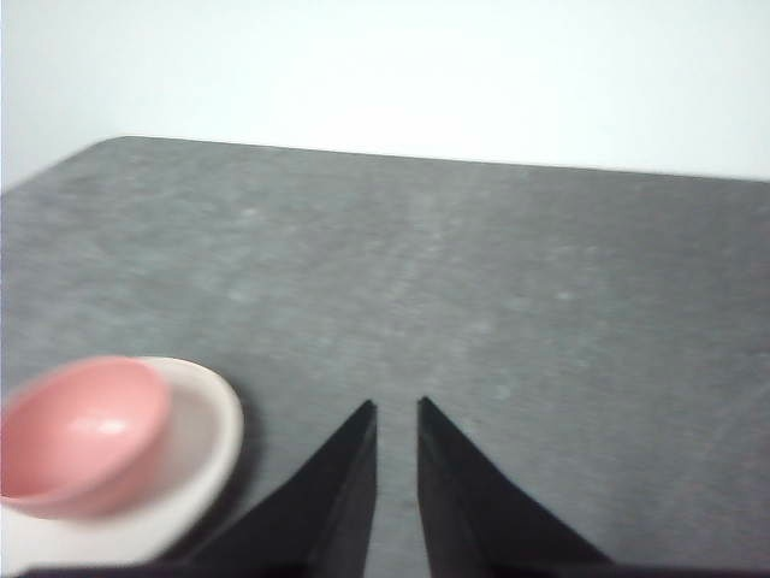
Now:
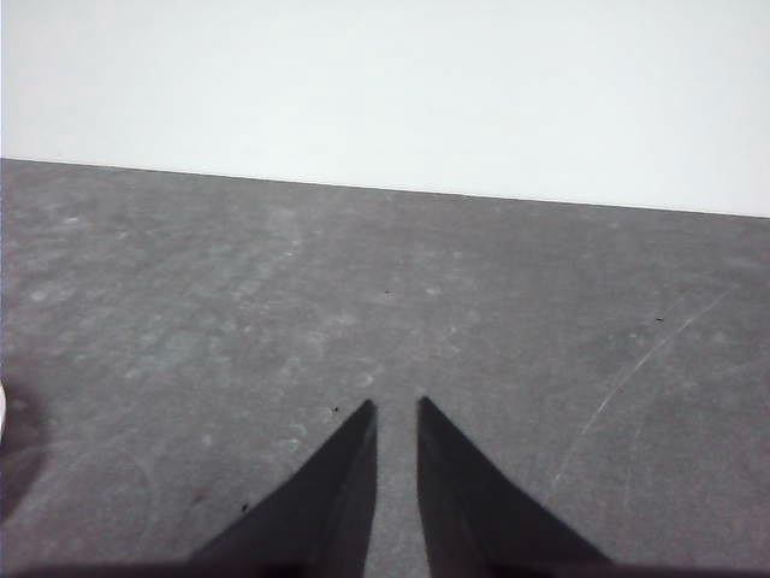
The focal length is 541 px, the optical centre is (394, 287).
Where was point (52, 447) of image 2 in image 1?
[269, 441]
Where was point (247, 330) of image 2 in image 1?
[400, 335]
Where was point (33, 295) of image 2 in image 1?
[233, 294]
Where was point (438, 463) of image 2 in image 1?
on the gripper
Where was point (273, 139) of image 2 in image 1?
[412, 119]
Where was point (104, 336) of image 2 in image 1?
[292, 337]
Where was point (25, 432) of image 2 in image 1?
[249, 427]
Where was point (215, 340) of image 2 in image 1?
[376, 344]
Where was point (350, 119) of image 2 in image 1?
[487, 99]
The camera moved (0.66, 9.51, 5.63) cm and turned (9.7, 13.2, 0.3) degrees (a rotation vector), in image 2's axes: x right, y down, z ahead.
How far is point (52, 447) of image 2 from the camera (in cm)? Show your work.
In image 1: (269, 441)
Lens distortion: small
With the camera's turn undone = (269, 441) rotated by (-9.7, -13.2, -0.3) degrees = (114, 567)
Parallax in y = 567 - 447 = 120 px
Pixels from centre = 567 - 287 = 280 px
Depth = (focal length * move down - pixels from centre * move ahead) / parallax = (541 * 9.51 - 280 * 5.63) / 120 = (5144.91 - 1576.4) / 120 = 3568.51 / 120 = 29.7 cm
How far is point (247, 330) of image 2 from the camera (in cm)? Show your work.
In image 1: (400, 335)
Lens distortion: small
With the camera's turn undone = (400, 335) rotated by (-9.7, -13.2, -0.3) degrees = (272, 433)
Parallax in y = 433 - 330 = 103 px
Pixels from centre = 433 - 287 = 146 px
Depth = (focal length * move down - pixels from centre * move ahead) / parallax = (541 * 9.51 - 146 * 5.63) / 103 = (5144.91 - 821.98) / 103 = 4322.93 / 103 = 42.0 cm
